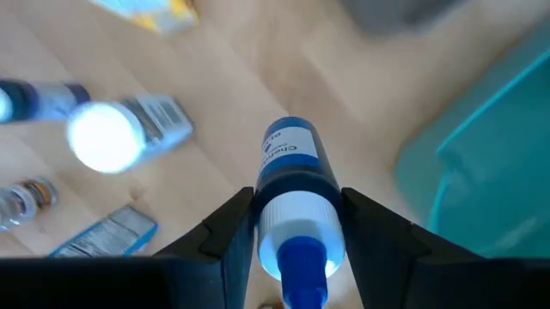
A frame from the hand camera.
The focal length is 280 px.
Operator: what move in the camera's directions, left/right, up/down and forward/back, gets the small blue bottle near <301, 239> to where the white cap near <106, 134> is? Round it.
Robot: left: 11cm, up: 4cm, forward: 9cm
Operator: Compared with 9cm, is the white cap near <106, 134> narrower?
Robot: yep
